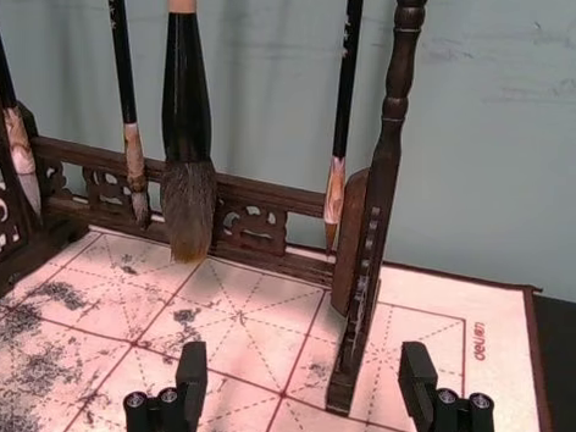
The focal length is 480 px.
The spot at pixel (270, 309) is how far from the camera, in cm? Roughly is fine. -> around 34 cm
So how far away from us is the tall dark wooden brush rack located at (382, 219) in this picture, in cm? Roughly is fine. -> around 25 cm
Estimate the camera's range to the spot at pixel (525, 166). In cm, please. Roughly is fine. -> around 33 cm
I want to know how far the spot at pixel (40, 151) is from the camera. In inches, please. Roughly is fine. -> around 12 in
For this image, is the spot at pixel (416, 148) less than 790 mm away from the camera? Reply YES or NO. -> YES
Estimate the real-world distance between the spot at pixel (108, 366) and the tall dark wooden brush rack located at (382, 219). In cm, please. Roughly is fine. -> around 19 cm
